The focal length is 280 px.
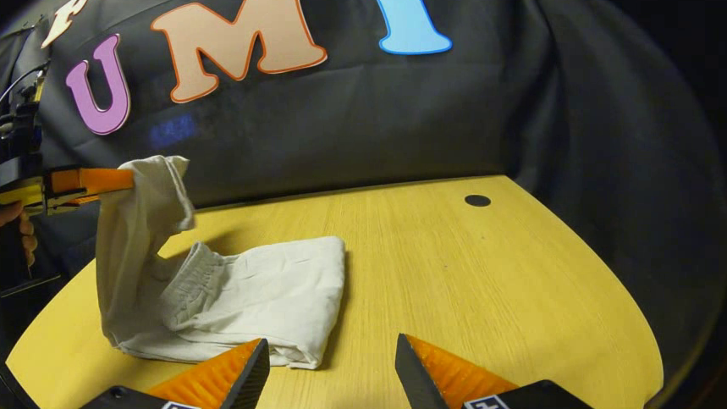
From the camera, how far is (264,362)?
0.377 ft

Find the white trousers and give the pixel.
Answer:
(241, 301)

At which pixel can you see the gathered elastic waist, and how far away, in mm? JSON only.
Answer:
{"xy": [195, 279], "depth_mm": 296}

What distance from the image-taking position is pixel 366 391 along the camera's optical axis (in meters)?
0.197

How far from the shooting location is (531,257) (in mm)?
348

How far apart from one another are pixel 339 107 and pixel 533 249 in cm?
48.9

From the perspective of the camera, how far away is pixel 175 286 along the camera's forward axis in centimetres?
27.5

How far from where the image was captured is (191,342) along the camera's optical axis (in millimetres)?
235

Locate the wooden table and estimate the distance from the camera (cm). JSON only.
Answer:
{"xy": [503, 292], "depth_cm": 29.7}

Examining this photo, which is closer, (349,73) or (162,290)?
(162,290)

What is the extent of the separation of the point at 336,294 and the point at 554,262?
328mm

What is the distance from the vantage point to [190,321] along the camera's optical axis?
24.8 cm

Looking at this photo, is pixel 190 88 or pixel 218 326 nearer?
pixel 218 326

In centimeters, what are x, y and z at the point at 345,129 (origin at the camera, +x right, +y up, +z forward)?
(-3.6, 19.3, 58.9)

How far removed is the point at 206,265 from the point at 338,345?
22.0 cm

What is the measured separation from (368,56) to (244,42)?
27.5cm

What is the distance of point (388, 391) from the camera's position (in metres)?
0.195

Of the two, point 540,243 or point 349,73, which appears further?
point 349,73

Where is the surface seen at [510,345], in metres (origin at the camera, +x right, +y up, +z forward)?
(0.165, -0.162, 0.221)

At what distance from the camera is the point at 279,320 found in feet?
0.807
